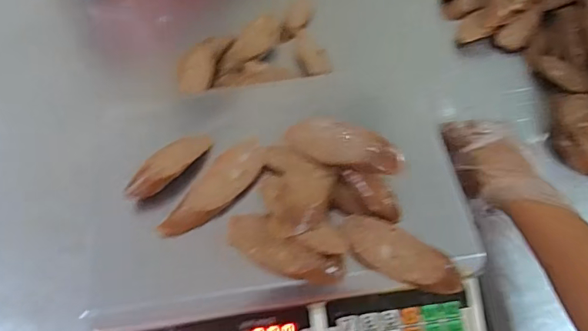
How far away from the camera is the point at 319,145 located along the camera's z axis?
1.389 ft

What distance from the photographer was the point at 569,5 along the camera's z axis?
2.142 feet

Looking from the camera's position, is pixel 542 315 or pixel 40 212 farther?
pixel 40 212

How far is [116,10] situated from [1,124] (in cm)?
30.8

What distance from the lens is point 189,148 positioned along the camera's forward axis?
46.0 cm

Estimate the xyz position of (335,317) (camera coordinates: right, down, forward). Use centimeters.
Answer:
(3.5, 12.8, 41.6)

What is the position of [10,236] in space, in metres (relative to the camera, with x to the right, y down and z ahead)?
(-0.524, 0.132, 0.916)

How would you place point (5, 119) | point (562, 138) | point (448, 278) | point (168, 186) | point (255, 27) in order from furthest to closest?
point (5, 119)
point (255, 27)
point (562, 138)
point (168, 186)
point (448, 278)

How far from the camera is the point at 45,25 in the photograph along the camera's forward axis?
933 mm

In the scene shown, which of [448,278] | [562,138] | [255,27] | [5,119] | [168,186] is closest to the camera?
[448,278]

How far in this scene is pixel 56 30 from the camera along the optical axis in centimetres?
94.8

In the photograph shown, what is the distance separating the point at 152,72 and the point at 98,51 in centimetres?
10.0

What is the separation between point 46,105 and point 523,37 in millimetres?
848

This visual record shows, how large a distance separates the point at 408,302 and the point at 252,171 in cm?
17.5

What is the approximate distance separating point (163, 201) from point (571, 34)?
560 mm

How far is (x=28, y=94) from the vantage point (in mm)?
936

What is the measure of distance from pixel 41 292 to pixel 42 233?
1.650 ft

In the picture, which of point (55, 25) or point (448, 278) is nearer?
point (448, 278)

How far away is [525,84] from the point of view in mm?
671

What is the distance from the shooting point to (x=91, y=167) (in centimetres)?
101.6

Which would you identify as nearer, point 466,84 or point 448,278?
point 448,278

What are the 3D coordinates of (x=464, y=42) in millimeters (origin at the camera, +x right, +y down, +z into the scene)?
(238, -172, 693)

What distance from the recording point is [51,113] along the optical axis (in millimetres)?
976
